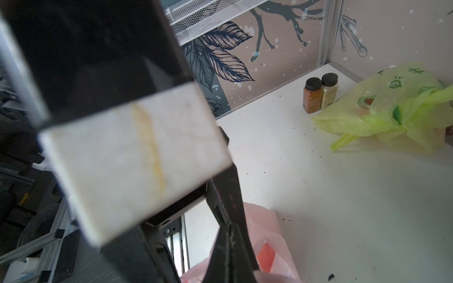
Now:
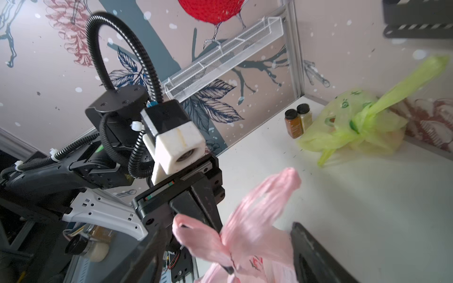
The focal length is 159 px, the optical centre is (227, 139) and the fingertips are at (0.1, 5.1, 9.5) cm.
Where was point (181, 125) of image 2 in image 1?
[156, 96]
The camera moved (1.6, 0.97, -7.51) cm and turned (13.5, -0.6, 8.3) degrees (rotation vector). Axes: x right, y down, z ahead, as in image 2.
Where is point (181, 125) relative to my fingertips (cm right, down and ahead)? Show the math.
Same point in image 1: (156, 96)
Lens distortion: small
Corrected for the turn = (156, 96) rotated by (-13.5, 0.6, -8.3) degrees = (157, 145)
Parallax in x = 157 - 181 = -24 px
Pixels from centre = 157 - 227 = -70 px
Depth = (focal length × move right - pixels from centre × move ahead) / parallax = (159 × 1.6 - (-70) × (-7.51)) / (-24) = (254.4 - 525.7) / (-24) = -271.3 / (-24) = 11.3 cm
Right of the camera = (x - centre x) × depth / focal length = (181 - 227) × 11.3 / 159 = -3.3 cm
Down from the camera = (y - centre y) × depth / focal length = (125 - 139) × 11.3 / 159 = -1.0 cm
Offset = (right, down, depth) - fingertips = (-3.3, -1.0, 11.3) - (0.1, 5.1, 9.5) = (-3.4, -6.1, 1.8) cm
Between the fingers? no
